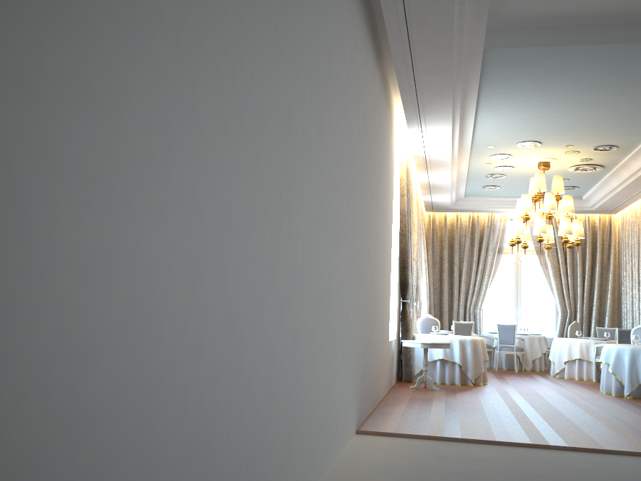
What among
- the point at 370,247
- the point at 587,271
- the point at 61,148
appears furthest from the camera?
the point at 587,271

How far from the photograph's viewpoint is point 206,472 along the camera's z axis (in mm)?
2453

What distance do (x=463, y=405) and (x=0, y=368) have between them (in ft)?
26.3

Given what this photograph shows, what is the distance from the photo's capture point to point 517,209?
12.7 m

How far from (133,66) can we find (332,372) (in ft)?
12.0

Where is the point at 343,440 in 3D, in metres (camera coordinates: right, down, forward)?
(0.20, 1.76, 5.67)

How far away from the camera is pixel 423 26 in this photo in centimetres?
641

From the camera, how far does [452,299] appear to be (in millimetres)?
17529

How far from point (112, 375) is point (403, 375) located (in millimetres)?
10073

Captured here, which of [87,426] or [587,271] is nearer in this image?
[87,426]

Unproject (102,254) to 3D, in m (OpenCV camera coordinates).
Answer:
(-0.57, 0.04, 1.68)

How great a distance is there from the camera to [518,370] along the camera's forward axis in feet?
49.7

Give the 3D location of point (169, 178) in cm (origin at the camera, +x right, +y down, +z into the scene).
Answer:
(-49, -20, 207)

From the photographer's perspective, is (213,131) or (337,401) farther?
(337,401)

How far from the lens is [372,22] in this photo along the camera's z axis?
7.15 meters

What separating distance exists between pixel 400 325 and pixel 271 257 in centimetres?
897

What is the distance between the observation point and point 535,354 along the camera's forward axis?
50.3ft

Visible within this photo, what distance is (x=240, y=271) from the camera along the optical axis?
9.17 ft

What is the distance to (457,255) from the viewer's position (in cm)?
1743

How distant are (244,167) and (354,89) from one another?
3365 mm

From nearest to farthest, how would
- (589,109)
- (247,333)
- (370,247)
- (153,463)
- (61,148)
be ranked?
(61,148), (153,463), (247,333), (370,247), (589,109)

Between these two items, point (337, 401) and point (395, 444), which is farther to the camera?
point (395, 444)

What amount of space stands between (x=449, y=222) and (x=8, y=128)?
17.0m
